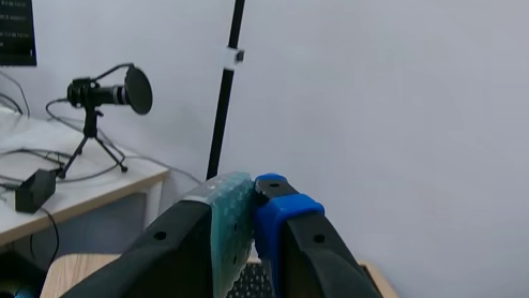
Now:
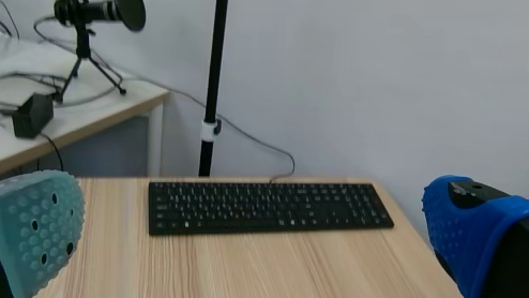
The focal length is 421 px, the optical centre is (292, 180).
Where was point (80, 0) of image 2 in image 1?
[92, 85]
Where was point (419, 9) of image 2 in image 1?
[408, 102]
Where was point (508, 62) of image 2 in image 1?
[492, 152]
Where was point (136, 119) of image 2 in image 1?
[135, 195]
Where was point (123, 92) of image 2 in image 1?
[125, 170]
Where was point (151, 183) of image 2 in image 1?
hidden
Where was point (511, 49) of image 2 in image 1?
[495, 140]
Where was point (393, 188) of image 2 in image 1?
[387, 270]
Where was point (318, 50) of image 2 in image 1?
[314, 136]
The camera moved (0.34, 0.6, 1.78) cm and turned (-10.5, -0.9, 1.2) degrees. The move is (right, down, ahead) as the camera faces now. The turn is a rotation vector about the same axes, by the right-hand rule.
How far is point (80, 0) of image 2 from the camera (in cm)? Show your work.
Same point in image 1: (92, 85)
Lens distortion: small
With the camera's turn undone = (92, 85) rotated by (10.5, 0.9, -1.2) degrees = (85, 5)
Shift in x = 85 - 80 = 5 px, too small to triangulate
Depth ~ 82.0 cm
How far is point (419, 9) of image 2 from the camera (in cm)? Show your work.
Same point in image 1: (408, 102)
Lens distortion: small
With the camera's turn undone = (408, 102) rotated by (10.5, 0.9, -1.2) degrees = (419, 15)
Shift in y = 15 - 9 = 6 px, too small to triangulate
Depth ~ 69.9 cm
